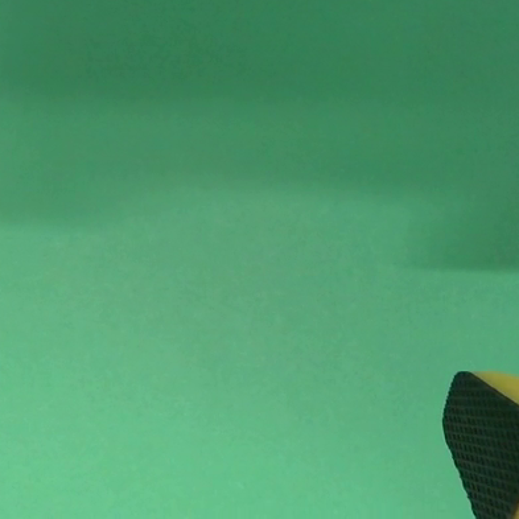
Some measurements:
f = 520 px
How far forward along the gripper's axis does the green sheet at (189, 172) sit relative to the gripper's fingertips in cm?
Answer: 3.5 cm
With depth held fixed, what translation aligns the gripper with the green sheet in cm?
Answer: left 0.1 cm and up 2.9 cm
